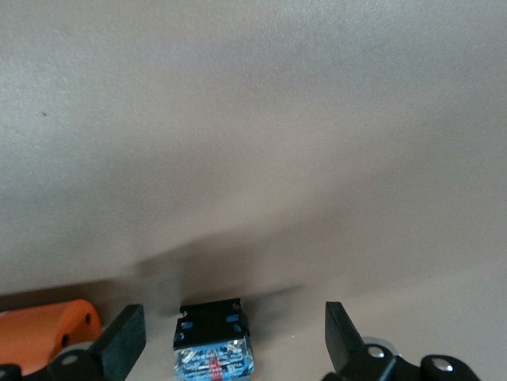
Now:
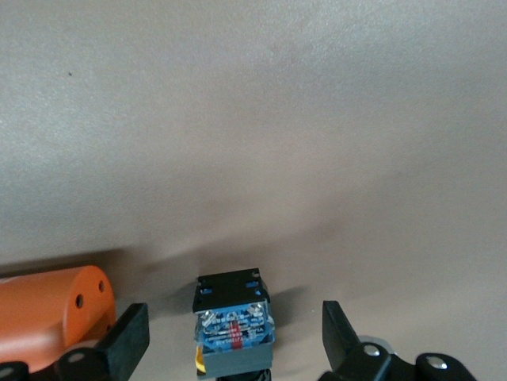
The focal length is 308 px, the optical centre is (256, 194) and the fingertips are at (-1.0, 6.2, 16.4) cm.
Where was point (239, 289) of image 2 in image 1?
[219, 324]
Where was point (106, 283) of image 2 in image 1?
[93, 314]
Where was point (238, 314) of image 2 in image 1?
[217, 350]
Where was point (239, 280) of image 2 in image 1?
[220, 313]
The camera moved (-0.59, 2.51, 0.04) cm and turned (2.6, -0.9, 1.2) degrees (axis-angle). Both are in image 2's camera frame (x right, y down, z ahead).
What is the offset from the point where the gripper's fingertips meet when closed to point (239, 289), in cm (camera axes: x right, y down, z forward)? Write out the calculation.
Same point in image 1: (219, 324)
Lens distortion: small
Corrected for the turn = (219, 324) rotated by (-2.6, 0.9, -1.2) degrees = (226, 341)
Disparity in y = 341 - 289 = 52 px
Pixels from centre = 341 - 194 = 147 px
Depth = (focal length * move down - pixels from centre * move ahead) / disparity = (308 * 2.51 - 147 * 0.04) / 52 = (773.08 - 5.88) / 52 = 767.2 / 52 = 14.8 cm
Right of the camera = (x - centre x) * depth / focal length = (239 - 256) * 14.8 / 308 = -0.8 cm
Down from the camera = (y - centre y) * depth / focal length = (289 - 194) * 14.8 / 308 = 4.6 cm
Offset = (right, down, depth) - fingertips = (-0.8, 4.6, 14.8) - (-1.0, 6.2, 16.4) = (0.2, -1.6, -1.6) cm
Between the fingers? maybe
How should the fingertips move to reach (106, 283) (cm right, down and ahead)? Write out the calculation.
Same point in image 1: (93, 314)
Lens distortion: small
Corrected for the turn = (93, 314) rotated by (-2.6, 0.9, -1.2) degrees = (99, 333)
Disparity in y = 333 - 283 = 50 px
Pixels from centre = 333 - 194 = 139 px
Depth = (focal length * move down - pixels from centre * move ahead) / disparity = (308 * 2.51 - 139 * 0.04) / 50 = (773.08 - 5.56) / 50 = 767.52 / 50 = 15.4 cm
Right of the camera = (x - centre x) * depth / focal length = (106 - 256) * 15.4 / 308 = -7.5 cm
Down from the camera = (y - centre y) * depth / focal length = (283 - 194) * 15.4 / 308 = 4.5 cm
Offset = (right, down, depth) - fingertips = (-7.5, 4.5, 15.4) - (-1.0, 6.2, 16.4) = (-6.5, -1.7, -1.0) cm
Between the fingers? no
